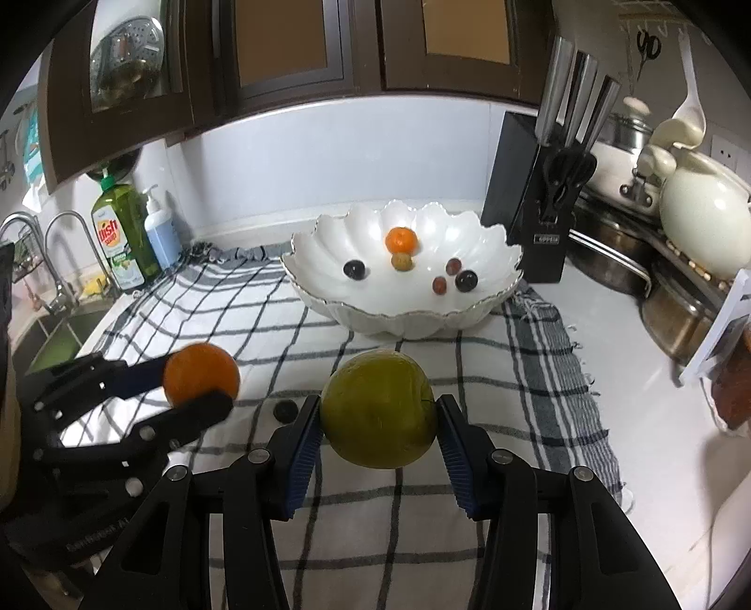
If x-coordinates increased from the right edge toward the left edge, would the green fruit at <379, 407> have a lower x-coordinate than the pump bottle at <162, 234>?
yes
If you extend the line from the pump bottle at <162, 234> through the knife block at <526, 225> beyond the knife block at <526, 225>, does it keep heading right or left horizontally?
right
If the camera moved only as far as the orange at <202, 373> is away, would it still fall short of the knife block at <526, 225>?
yes
